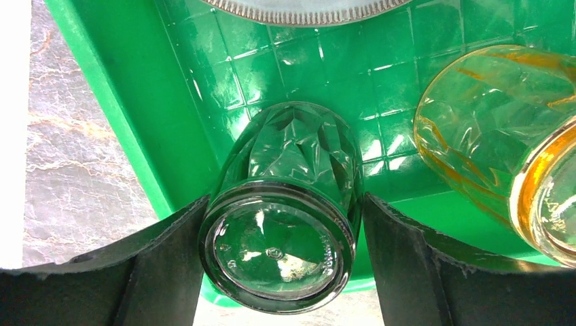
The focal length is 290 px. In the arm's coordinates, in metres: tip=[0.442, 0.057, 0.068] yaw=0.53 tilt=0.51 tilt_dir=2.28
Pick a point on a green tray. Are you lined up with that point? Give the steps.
Green tray: at (189, 67)
Where the gripper would land: (288, 201)
Error right in the picture ~ -0.064 m
Error up in the picture ~ 0.062 m
Picture right, in the arm's axes = (cos(yaw), sin(yaw)) = (cos(0.53), sin(0.53)) = (0.863, 0.506)
Picture up, in the arm's axes = (-sin(yaw), cos(yaw)) = (-0.506, 0.863)
Move = error right * picture right + error up * picture up = -0.064 * (0.863, 0.506) + 0.062 * (-0.506, 0.863) = (-0.087, 0.021) m
New position = tip + move = (0.442, 0.057) + (-0.087, 0.021) = (0.355, 0.078) m
Length of the move = sqrt((-0.087)**2 + 0.021**2) = 0.089 m
Lined up (within 0.02 m)? 0.089 >= 0.02, so no
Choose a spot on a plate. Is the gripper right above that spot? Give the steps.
Plate: at (276, 15)
Where the gripper would land: (288, 201)
Error right in the picture ~ -0.008 m
Error up in the picture ~ 0.088 m
Picture right, in the arm's axes = (cos(yaw), sin(yaw)) = (cos(0.53), sin(0.53)) = (0.863, 0.506)
Picture up, in the arm's axes = (-sin(yaw), cos(yaw)) = (-0.506, 0.863)
Move = error right * picture right + error up * picture up = -0.008 * (0.863, 0.506) + 0.088 * (-0.506, 0.863) = (-0.051, 0.072) m
New position = tip + move = (0.442, 0.057) + (-0.051, 0.072) = (0.391, 0.129) m
Length of the move = sqrt((-0.051)**2 + 0.072**2) = 0.088 m
Lined up (within 0.02 m)? 0.088 >= 0.02, so no
